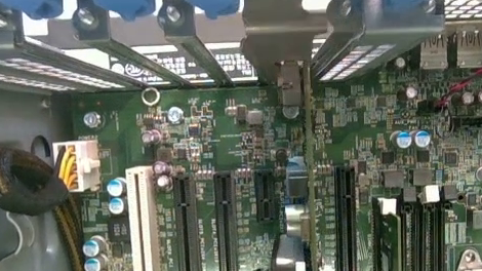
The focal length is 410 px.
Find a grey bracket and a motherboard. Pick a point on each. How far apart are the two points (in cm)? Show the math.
Grey bracket: pixel (281, 30), depth ≈ 9.6 cm
Motherboard: pixel (456, 209), depth ≈ 21.4 cm
Gap in the image plane ≈ 10.8 cm
Depth gap = 21.4 − 9.6 = 11.8 cm
Total distance = √(gap in the image plane² + depth gap²) = √(10.8² + 11.8²) = 16.0 cm
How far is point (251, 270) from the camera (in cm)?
21.2
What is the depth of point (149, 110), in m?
0.20
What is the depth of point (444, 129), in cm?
20.9
